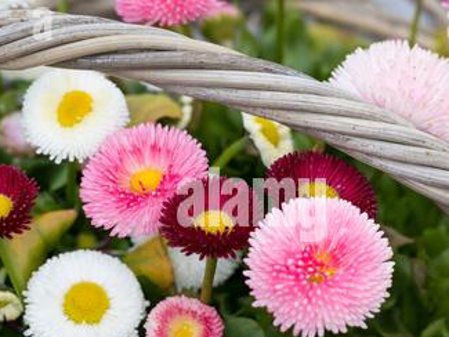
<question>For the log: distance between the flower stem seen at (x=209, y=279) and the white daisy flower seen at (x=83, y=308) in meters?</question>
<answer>0.043</answer>
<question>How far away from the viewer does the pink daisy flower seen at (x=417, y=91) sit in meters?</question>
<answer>0.422</answer>
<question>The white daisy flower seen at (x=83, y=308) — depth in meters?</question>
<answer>0.430</answer>
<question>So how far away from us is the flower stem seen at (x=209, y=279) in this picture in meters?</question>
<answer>0.428</answer>
